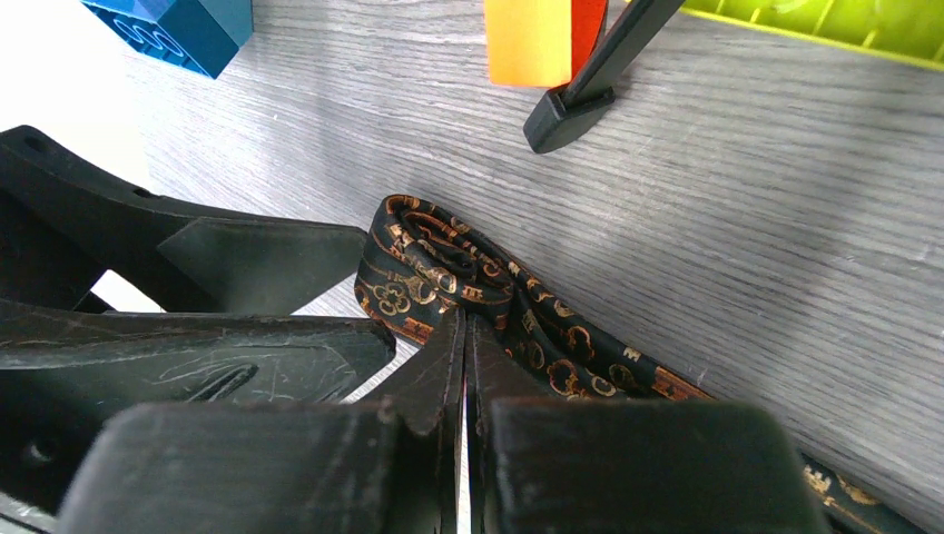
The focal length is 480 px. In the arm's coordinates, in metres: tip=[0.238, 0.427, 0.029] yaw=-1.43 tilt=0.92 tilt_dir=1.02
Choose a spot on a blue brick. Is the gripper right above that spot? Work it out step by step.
Blue brick: at (188, 32)
Going straight down, the gripper lands at: (464, 322)
Offset right in the picture ≈ -0.141 m
Offset up in the picture ≈ 0.091 m
Picture right, in the arm's axes = (cos(yaw), sin(yaw)) = (cos(-1.43), sin(-1.43)) = (0.140, -0.990)
Picture up, in the arm's axes = (-sin(yaw), cos(yaw)) = (0.990, 0.140)
Move = offset right × picture right + offset up × picture up = -0.141 × (0.140, -0.990) + 0.091 × (0.990, 0.140) = (0.070, 0.152) m
New position = tip + move = (0.238, 0.427) + (0.070, 0.152) = (0.308, 0.579) m
Distance to move = √(0.070² + 0.152²) = 0.167 m
Lined up (within 0.02 m)? 0.167 ≥ 0.02, so no
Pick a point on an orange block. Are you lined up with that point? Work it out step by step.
Orange block: at (542, 32)
Going straight down, the gripper lands at: (464, 322)
Offset right in the picture ≈ 0.027 m
Offset up in the picture ≈ 0.079 m
Picture right, in the arm's axes = (cos(yaw), sin(yaw)) = (cos(-1.43), sin(-1.43)) = (0.140, -0.990)
Picture up, in the arm's axes = (-sin(yaw), cos(yaw)) = (0.990, 0.140)
Move = offset right × picture right + offset up × picture up = 0.027 × (0.140, -0.990) + 0.079 × (0.990, 0.140) = (0.082, -0.016) m
New position = tip + move = (0.238, 0.427) + (0.082, -0.016) = (0.320, 0.411) m
Distance to move = √(0.082² + (-0.016)²) = 0.084 m
Lined up (within 0.02 m)? 0.084 ≥ 0.02, so no
